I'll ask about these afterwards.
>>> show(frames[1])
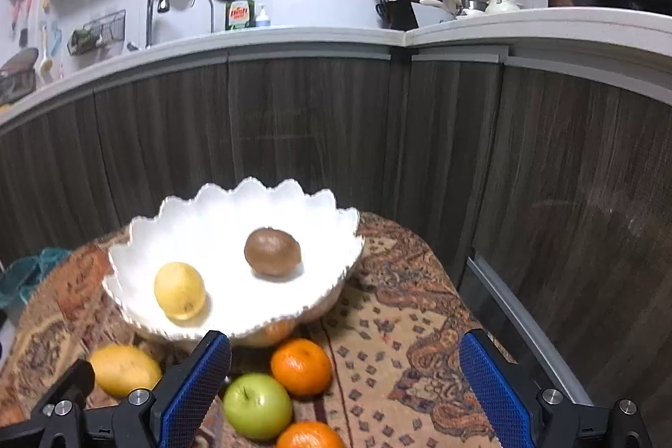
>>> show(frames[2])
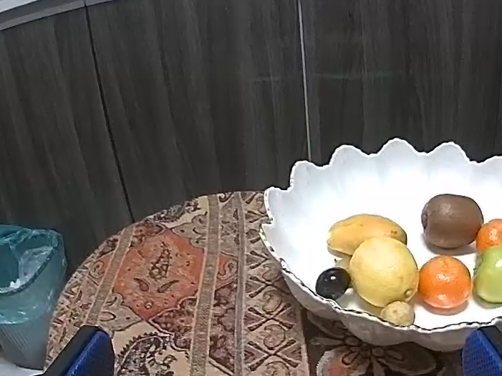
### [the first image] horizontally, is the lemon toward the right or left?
Left.

